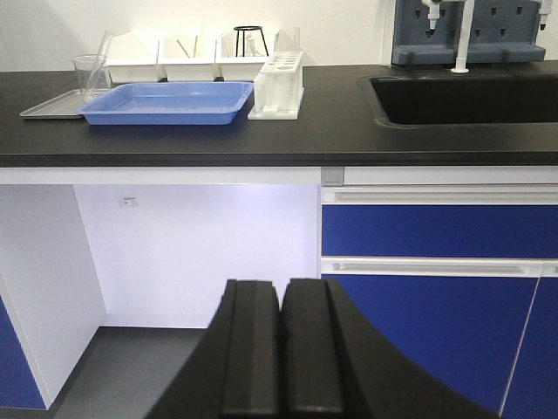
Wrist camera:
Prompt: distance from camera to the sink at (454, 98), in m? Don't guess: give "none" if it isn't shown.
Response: 1.135 m.

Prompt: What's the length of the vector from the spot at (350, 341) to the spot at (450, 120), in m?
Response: 1.185 m.

